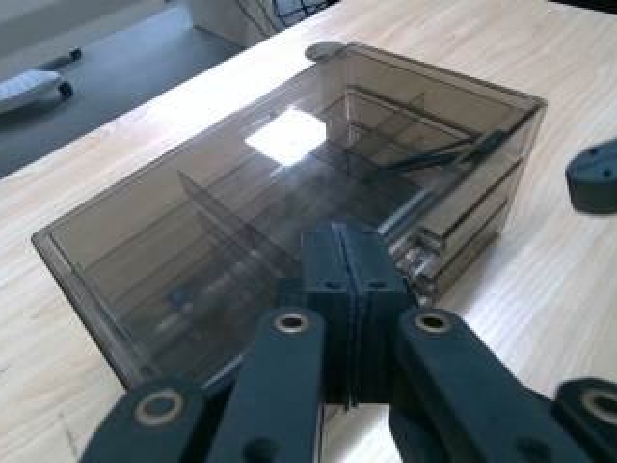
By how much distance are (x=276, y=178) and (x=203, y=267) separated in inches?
3.08

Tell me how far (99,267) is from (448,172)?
0.184 metres

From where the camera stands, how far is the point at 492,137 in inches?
8.04

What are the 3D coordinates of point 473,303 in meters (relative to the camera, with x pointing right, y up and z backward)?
(0.102, -0.045, -0.262)

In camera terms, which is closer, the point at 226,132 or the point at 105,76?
the point at 226,132

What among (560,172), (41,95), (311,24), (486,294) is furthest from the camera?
(41,95)

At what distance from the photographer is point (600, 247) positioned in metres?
0.281

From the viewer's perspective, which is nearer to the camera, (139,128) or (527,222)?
(527,222)

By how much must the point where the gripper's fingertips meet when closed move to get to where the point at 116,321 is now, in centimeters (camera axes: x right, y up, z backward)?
(-7.8, -2.6, -4.1)

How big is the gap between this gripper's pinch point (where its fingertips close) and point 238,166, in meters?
0.161

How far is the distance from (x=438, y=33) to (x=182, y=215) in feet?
1.298

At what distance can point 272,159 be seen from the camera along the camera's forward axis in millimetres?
279

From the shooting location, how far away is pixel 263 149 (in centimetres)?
26.9

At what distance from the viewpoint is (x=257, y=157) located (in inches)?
10.56

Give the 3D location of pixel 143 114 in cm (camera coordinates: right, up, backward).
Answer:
(-17.3, 12.3, -43.2)

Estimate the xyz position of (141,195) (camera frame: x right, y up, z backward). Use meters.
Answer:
(-0.089, 0.019, -0.220)

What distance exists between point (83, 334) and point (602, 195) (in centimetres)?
29.1

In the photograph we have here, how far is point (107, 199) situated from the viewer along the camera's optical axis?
207 millimetres

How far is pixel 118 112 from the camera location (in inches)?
57.69

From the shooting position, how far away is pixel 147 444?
0.048m

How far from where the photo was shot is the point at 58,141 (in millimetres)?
1389

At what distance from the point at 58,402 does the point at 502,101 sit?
30.6cm

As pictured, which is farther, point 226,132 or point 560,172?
point 560,172

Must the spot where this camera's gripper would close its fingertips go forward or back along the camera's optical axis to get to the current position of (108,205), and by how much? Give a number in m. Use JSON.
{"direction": "forward", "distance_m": 0.095}

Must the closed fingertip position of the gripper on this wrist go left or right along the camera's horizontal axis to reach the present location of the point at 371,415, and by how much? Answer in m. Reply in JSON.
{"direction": "right", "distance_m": 0.028}

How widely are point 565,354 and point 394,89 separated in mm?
189

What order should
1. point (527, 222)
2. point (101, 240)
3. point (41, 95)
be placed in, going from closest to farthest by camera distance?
point (101, 240)
point (527, 222)
point (41, 95)
